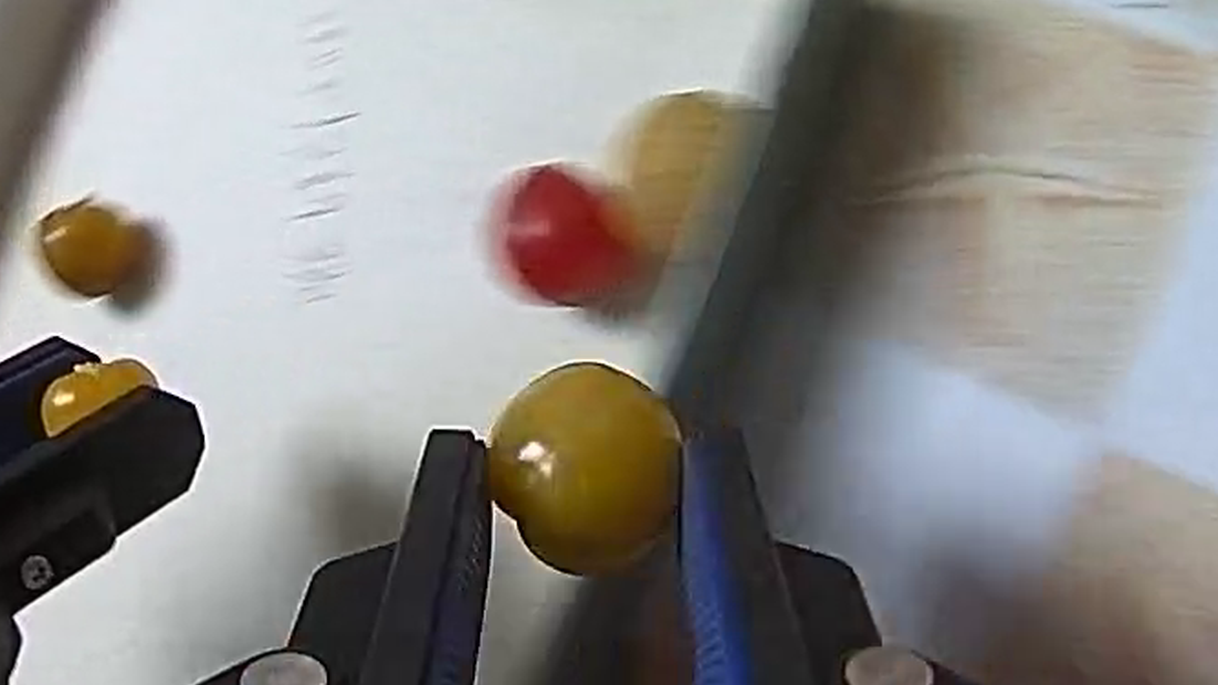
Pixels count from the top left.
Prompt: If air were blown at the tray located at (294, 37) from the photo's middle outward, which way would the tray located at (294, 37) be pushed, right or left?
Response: left

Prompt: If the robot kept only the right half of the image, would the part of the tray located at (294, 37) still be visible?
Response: no

